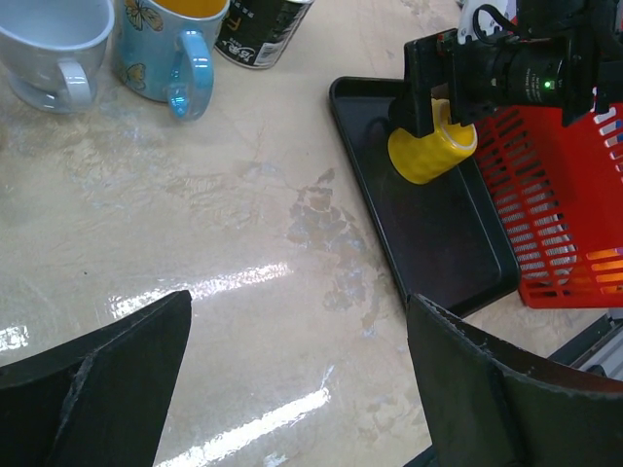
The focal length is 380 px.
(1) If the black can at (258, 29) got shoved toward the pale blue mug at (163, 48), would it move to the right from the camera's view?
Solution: no
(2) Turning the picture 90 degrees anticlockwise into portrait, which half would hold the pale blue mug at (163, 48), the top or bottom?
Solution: bottom
